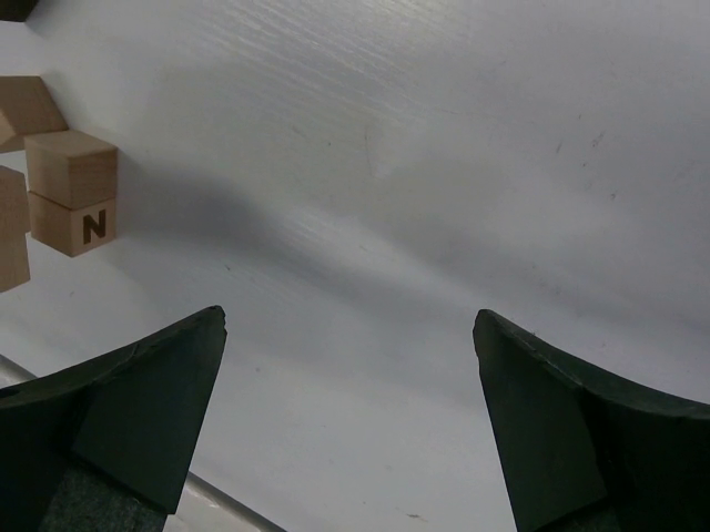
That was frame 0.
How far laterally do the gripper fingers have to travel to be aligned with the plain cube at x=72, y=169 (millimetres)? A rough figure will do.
139 millimeters to the left.
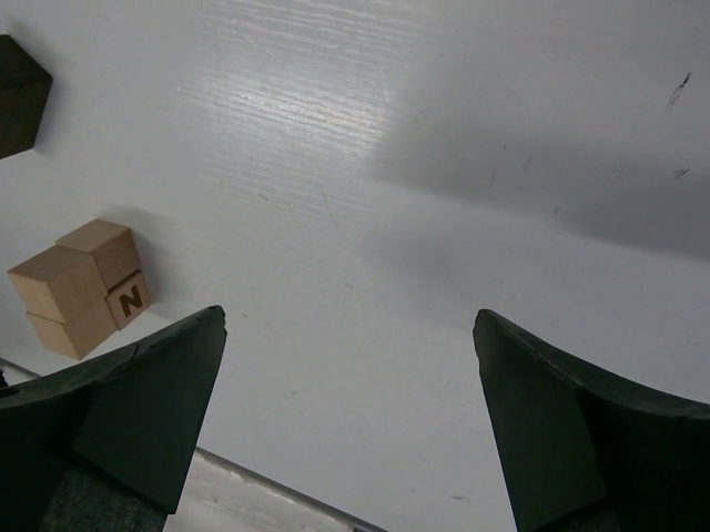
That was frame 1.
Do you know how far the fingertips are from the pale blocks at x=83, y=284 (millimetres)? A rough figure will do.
182 millimeters.
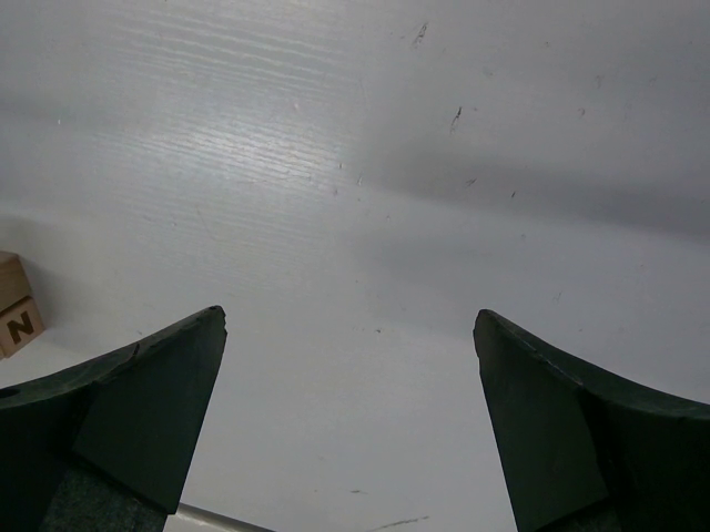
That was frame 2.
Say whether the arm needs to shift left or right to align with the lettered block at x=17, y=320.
Left.
